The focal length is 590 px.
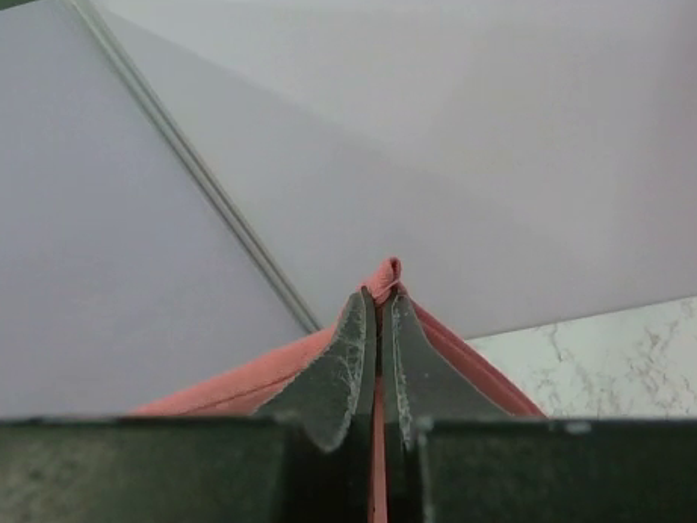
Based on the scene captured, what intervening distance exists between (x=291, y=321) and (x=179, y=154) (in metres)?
0.415

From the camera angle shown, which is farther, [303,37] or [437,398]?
[303,37]

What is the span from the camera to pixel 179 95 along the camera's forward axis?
3.590ft

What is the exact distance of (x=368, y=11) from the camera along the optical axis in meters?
0.832

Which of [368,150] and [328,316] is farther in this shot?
[328,316]

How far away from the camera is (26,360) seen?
2.976 ft

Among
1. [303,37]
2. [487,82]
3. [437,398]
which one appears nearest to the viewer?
[437,398]

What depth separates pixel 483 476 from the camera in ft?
0.106

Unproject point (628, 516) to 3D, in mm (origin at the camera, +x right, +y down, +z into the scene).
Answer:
(15, 13, 31)

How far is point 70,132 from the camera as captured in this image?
102.3 centimetres

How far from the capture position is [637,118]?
0.749 metres

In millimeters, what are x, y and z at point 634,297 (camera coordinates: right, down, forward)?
(456, 57, 916)

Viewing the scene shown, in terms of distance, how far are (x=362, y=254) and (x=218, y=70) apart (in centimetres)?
42.0

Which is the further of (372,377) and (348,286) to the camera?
(348,286)

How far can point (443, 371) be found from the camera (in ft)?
0.308

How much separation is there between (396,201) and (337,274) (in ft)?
0.790

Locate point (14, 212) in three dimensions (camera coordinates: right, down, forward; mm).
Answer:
(-512, -77, 934)

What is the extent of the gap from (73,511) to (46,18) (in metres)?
1.200

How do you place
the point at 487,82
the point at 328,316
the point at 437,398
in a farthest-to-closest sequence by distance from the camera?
the point at 328,316, the point at 487,82, the point at 437,398

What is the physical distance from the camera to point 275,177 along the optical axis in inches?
43.64

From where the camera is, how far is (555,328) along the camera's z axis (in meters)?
0.999

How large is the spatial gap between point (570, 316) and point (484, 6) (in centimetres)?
53.5

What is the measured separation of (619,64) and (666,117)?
94mm
